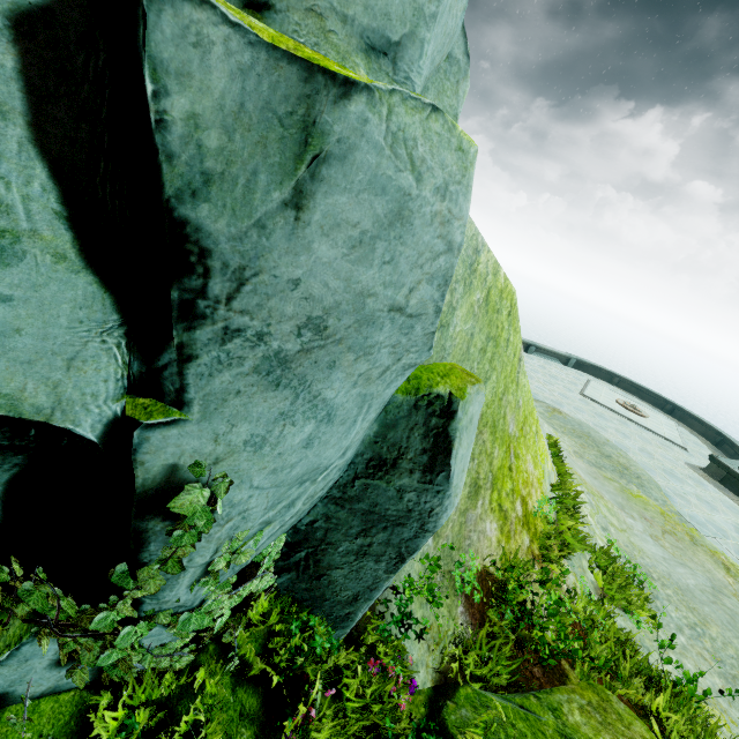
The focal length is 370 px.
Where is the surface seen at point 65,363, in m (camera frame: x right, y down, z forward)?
(-1.45, -0.03, 1.76)

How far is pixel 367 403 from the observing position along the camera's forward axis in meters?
2.73

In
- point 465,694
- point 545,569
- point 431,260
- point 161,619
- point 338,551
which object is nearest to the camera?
point 431,260

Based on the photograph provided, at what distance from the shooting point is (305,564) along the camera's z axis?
11.5ft

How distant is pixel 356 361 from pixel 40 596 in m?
2.31

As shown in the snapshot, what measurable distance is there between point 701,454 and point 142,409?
1054 inches

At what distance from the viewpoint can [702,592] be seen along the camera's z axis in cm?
816

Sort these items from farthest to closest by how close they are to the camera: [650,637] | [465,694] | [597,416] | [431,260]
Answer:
[597,416], [650,637], [465,694], [431,260]

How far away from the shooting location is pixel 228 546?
2.52 meters

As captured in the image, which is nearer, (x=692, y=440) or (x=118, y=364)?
(x=118, y=364)

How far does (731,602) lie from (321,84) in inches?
491

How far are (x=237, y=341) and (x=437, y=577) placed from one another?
165 inches

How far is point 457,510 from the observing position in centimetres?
500

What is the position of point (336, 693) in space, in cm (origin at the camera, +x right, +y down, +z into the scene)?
(-31, 304, 346)

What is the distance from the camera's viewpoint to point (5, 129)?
154cm

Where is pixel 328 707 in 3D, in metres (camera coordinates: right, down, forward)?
(-0.34, 2.82, 3.08)

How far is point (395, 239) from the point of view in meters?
2.04

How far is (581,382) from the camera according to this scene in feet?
82.0

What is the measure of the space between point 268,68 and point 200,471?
1951 mm

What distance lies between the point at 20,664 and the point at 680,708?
20.6 feet

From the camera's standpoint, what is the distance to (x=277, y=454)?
2385 mm

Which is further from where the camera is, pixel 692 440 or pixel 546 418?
pixel 692 440
